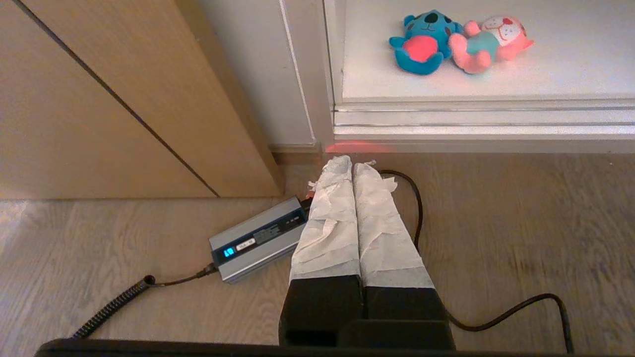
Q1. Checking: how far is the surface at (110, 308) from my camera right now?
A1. It's about 709 mm away.

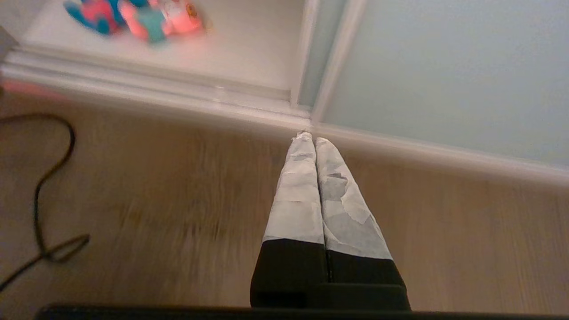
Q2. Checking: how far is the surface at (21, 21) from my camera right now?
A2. It's about 735 mm away.

